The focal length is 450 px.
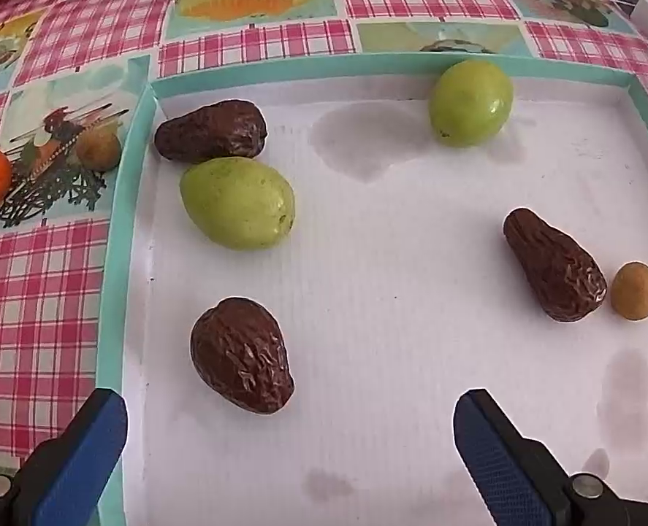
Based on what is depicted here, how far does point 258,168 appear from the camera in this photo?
179 millimetres

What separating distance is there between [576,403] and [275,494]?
135 millimetres

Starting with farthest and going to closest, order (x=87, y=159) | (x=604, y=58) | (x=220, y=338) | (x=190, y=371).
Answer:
(x=604, y=58), (x=87, y=159), (x=190, y=371), (x=220, y=338)

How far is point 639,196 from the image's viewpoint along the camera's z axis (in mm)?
212

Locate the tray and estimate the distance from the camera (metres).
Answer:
(115, 281), 0.173 metres

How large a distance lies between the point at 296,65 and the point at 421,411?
17.5 cm

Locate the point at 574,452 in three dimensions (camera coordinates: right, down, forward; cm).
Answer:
(11.1, 8.1, 16.2)

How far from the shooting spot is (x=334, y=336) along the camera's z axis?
0.18 metres

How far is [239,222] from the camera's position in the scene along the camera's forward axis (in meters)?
0.17

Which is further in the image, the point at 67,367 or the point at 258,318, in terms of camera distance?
the point at 67,367

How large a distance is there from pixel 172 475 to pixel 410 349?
112 millimetres

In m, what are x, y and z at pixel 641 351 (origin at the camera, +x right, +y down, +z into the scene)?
(0.157, 0.042, 0.178)

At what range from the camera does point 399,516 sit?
0.511ft

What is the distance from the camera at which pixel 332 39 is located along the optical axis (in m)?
0.25

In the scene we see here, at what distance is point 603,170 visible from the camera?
0.22m

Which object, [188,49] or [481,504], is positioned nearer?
[481,504]

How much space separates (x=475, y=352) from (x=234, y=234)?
11.2 centimetres

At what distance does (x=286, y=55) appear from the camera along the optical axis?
24.9cm
